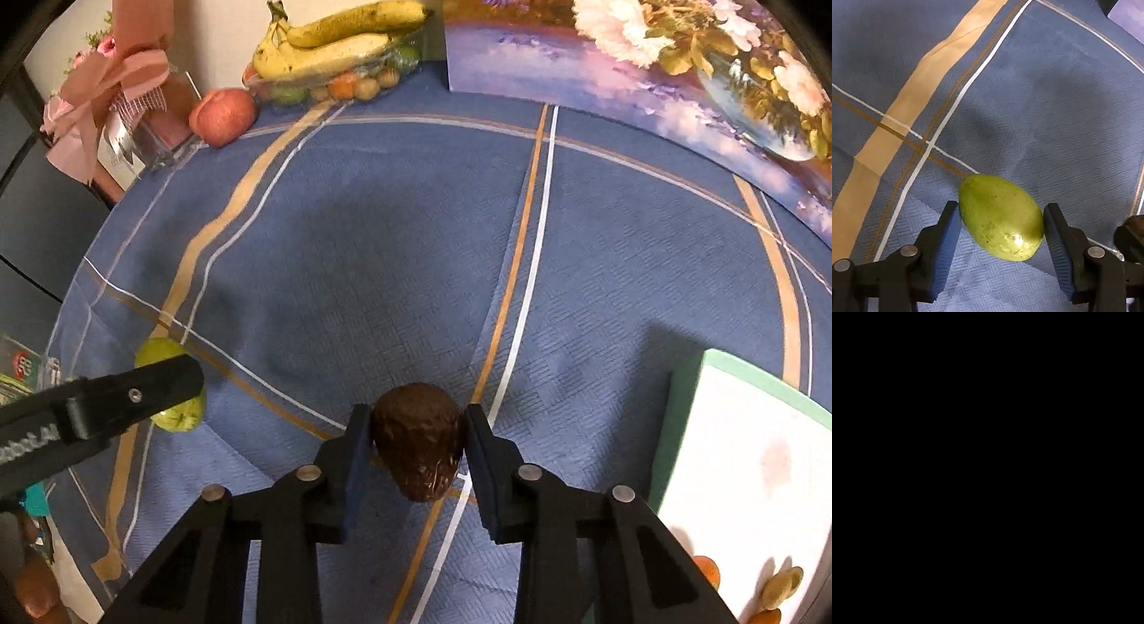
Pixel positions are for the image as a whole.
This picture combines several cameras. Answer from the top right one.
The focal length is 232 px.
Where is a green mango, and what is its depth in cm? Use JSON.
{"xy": [1000, 218], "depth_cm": 10.3}
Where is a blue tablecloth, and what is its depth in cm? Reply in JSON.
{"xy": [1033, 76], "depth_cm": 20.3}
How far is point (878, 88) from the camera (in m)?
0.167
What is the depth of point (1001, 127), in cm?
18.2
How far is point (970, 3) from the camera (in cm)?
21.5
